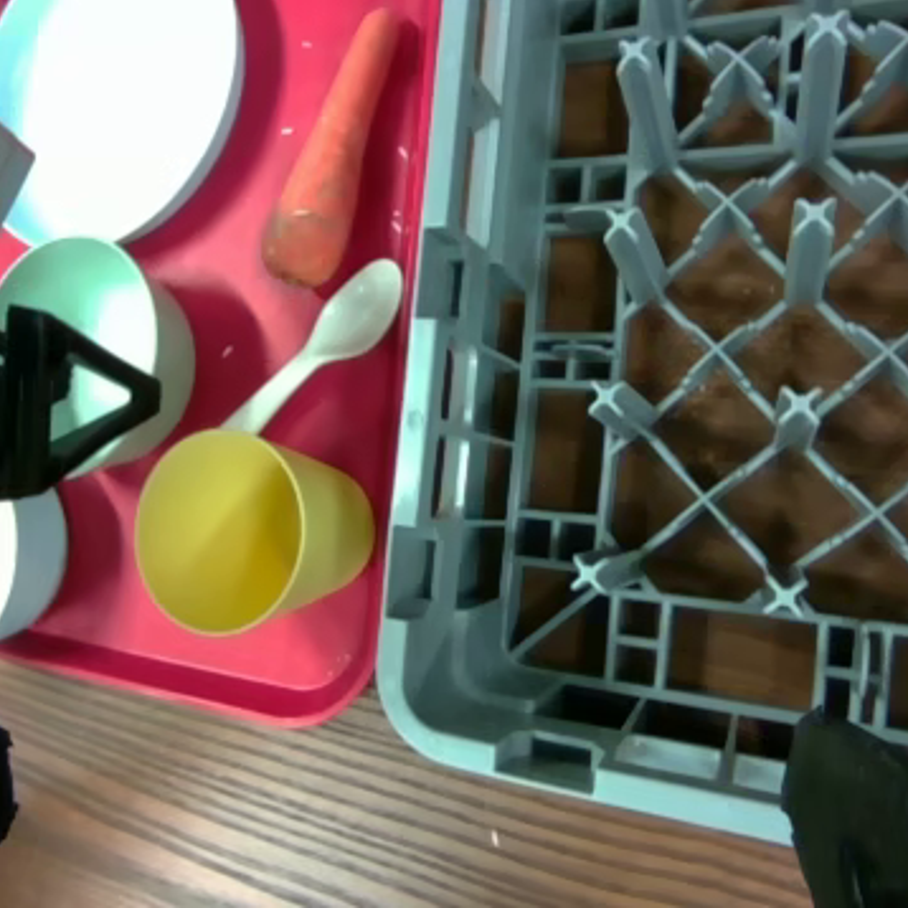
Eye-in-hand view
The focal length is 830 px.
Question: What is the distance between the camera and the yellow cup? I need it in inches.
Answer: 14.1

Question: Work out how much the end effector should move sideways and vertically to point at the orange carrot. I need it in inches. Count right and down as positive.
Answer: -1.5, -0.5

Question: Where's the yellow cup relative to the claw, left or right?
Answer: left

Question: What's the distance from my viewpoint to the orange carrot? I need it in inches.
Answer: 14.1

